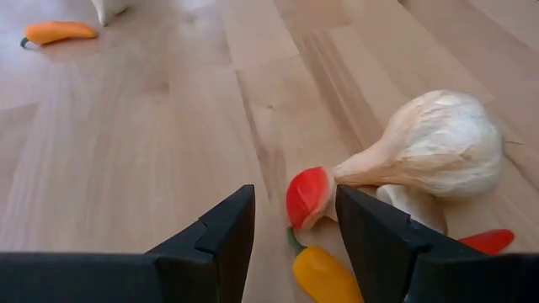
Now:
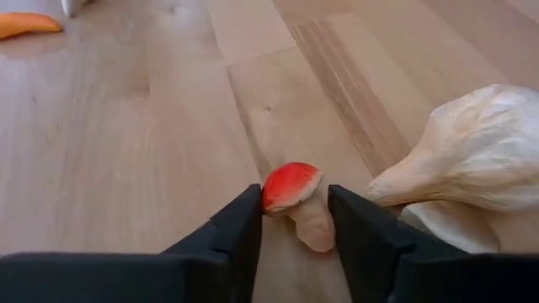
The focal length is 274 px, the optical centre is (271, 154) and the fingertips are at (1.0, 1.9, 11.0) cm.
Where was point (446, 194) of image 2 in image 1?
[396, 178]
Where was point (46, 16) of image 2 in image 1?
[84, 24]
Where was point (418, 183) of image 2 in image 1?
[373, 165]
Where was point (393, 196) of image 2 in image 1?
[354, 176]
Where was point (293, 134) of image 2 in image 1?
[290, 129]
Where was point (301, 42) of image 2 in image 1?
[303, 51]
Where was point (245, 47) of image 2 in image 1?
[253, 55]
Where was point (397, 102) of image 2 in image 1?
[379, 103]
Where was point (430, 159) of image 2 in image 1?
[384, 146]
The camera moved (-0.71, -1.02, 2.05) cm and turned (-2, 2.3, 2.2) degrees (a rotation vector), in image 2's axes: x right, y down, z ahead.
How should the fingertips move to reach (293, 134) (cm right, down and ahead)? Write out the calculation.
In image 1: (290, 129)
Lens distortion: small
Corrected for the turn = (290, 129) rotated by (2, -2.3, -2.2) degrees = (278, 119)
Shift in x = 278 − 293 = -15 px
Pixels from centre = 278 − 271 = 7 px
Depth = (focal length × move right − pixels from centre × move ahead) / shift = (274 × (-0.71) − 7 × 2.05) / (-15) = (-194.54 − 14.35) / (-15) = -208.89 / (-15) = 13.9 cm
Right of the camera = (x − centre x) × depth / focal length = (293 − 271) × 13.9 / 274 = 1.1 cm
Down from the camera = (y − centre y) × depth / focal length = (134 − 154) × 13.9 / 274 = -1.0 cm
Offset = (right, down, depth) − fingertips = (1.1, -1.0, 13.9) − (1.0, 1.9, 11.0) = (0.1, -2.9, 2.9) cm
Would closing now pinch that exact spot? no
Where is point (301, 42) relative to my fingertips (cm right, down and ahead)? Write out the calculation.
In image 1: (303, 51)
Lens distortion: small
Corrected for the turn = (303, 51) rotated by (2, -2.3, -2.2) degrees = (288, 39)
Shift in x = 288 − 301 = -13 px
Pixels from centre = 288 − 271 = 17 px
Depth = (focal length × move right − pixels from centre × move ahead) / shift = (274 × (-0.71) − 17 × 2.05) / (-13) = (-194.54 − 34.85) / (-13) = -229.39 / (-13) = 17.6 cm
Right of the camera = (x − centre x) × depth / focal length = (301 − 271) × 17.6 / 274 = 1.9 cm
Down from the camera = (y − centre y) × depth / focal length = (42 − 154) × 17.6 / 274 = -7.2 cm
Offset = (right, down, depth) − fingertips = (1.9, -7.2, 17.6) − (1.0, 1.9, 11.0) = (0.9, -9.1, 6.6) cm
Would closing now pinch that exact spot? no
